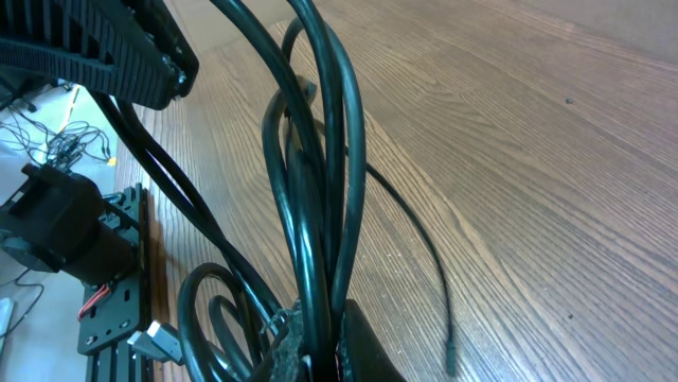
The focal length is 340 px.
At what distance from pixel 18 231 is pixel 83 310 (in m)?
0.13

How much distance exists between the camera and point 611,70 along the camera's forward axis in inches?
18.61

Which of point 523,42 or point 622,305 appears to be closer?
point 622,305

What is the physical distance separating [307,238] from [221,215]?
16.28 inches

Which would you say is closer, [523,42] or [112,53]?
[112,53]

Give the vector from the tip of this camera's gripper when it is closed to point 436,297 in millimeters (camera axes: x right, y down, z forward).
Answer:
(98, 70, 238)

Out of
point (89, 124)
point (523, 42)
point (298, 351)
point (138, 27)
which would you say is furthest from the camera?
point (89, 124)

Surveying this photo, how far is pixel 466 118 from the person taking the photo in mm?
478

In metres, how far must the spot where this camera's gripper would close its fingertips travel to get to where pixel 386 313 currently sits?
0.26

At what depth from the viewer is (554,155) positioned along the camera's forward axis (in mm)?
405

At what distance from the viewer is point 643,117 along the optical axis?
411mm

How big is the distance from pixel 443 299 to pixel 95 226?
0.37m

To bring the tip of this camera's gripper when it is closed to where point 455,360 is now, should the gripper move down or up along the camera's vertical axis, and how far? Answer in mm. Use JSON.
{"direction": "down", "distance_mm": 113}

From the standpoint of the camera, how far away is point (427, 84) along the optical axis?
54.7 centimetres

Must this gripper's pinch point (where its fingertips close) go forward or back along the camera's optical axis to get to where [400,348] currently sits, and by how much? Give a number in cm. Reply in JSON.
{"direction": "forward", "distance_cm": 21.7}

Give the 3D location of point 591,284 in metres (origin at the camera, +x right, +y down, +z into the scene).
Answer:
(0.231, 0.086, 0.308)

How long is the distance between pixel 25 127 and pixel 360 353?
348.8cm

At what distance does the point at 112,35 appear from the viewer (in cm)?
8.2

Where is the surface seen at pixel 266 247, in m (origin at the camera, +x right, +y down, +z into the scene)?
(-0.085, 0.071, 0.418)

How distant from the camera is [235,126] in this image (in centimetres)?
59.6

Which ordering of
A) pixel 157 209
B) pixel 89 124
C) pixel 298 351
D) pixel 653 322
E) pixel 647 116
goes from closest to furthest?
1. pixel 298 351
2. pixel 653 322
3. pixel 647 116
4. pixel 157 209
5. pixel 89 124

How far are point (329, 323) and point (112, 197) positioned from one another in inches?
21.42

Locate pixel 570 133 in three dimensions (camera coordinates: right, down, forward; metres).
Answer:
(0.290, -0.069, 0.421)

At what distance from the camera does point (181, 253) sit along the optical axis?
1.460 feet

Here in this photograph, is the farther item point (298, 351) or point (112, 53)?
point (112, 53)

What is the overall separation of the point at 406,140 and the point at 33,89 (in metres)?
3.73

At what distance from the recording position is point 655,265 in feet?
1.00
